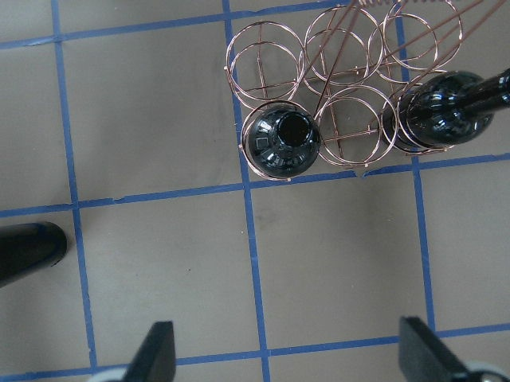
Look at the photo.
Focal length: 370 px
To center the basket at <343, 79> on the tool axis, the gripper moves 108 mm right and 181 mm up.
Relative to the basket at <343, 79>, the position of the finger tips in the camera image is lower.
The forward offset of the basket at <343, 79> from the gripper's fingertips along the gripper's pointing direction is 371 mm.
